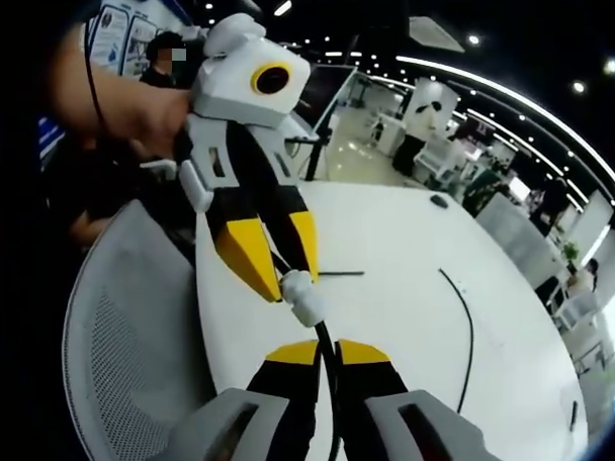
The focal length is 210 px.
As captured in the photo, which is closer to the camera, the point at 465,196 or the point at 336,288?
the point at 336,288

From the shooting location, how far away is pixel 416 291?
420 mm

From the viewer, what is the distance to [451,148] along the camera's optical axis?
2.161m

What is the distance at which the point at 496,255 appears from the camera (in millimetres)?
665

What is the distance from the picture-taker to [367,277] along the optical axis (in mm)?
423

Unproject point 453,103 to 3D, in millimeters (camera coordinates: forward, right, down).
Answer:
(3918, 3762, -3414)

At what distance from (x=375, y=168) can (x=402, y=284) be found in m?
3.156

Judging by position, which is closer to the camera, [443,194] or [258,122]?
[258,122]

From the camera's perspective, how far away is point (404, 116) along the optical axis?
4.752 meters

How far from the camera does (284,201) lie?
13.7 cm

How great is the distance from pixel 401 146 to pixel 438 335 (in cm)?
354.6

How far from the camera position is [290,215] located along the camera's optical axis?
0.442 feet

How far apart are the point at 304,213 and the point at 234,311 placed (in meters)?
0.241

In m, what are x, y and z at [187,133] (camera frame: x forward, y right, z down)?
(0.109, -0.076, -0.061)

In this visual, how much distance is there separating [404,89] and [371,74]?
3.176 ft

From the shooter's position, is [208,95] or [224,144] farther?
[224,144]

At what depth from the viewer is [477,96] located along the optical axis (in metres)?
3.295
